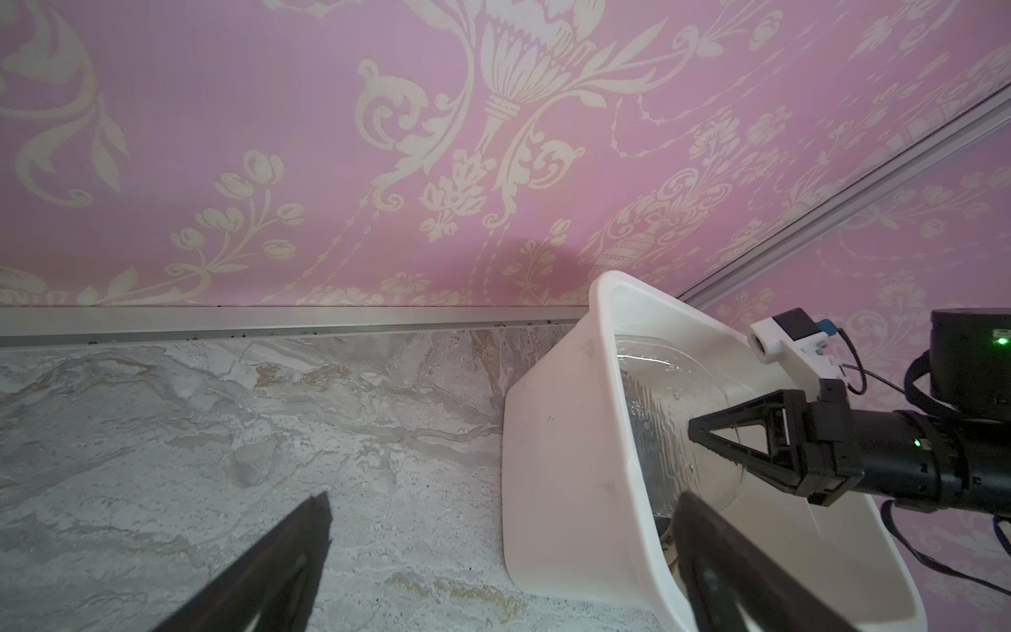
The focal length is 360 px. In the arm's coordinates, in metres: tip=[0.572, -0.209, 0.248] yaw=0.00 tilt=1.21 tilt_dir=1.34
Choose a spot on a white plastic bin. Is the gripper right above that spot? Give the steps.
White plastic bin: at (577, 519)
Spot straight below the gripper: (332, 574)
Error right in the picture ≈ 0.125 m
Error up in the picture ≈ 0.026 m
Picture right, in the arm's axes = (cos(yaw), sin(yaw)) = (cos(0.00), sin(0.00)) = (1.000, 0.000)
Picture up, in the arm's axes = (-sin(yaw), cos(yaw)) = (0.000, 1.000)
Move = error right * picture right + error up * picture up = 0.125 * (1.000, 0.000) + 0.026 * (0.000, 1.000) = (0.125, 0.026) m
Target = tip + move = (0.572, -0.209) + (0.125, 0.026) = (0.697, -0.183) m
Distance to move = sqrt(0.125^2 + 0.026^2) = 0.128 m
Lined up (within 0.02 m)? 0.128 >= 0.02, so no
